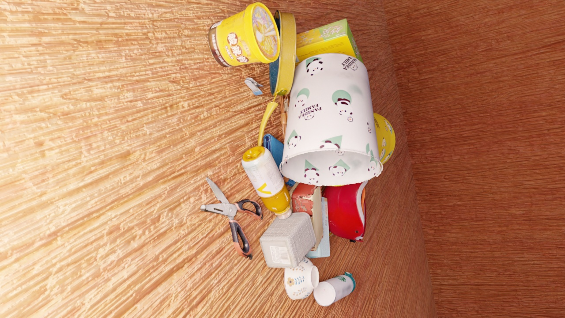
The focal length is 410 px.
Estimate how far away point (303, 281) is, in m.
1.001
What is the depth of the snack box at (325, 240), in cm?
115.4
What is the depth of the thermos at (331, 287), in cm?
122.7
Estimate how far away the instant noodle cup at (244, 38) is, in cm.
84.0
